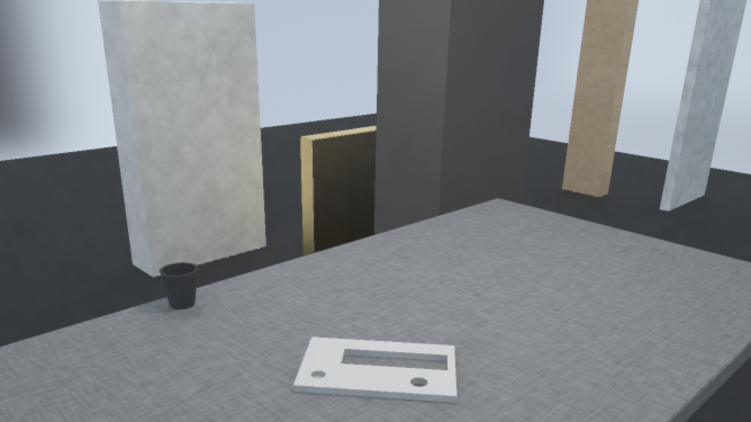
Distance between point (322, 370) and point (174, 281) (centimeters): 27.7 centimeters
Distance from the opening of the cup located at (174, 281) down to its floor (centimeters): 4.7 centimeters
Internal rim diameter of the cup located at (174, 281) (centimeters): 4.7 centimeters
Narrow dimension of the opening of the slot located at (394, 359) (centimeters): 3.6 centimeters
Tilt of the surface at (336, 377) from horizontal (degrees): 0 deg
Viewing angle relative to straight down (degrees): 73 deg
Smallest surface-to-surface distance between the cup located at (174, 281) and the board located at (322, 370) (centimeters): 20.5 centimeters
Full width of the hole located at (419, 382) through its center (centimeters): 2.0 centimeters
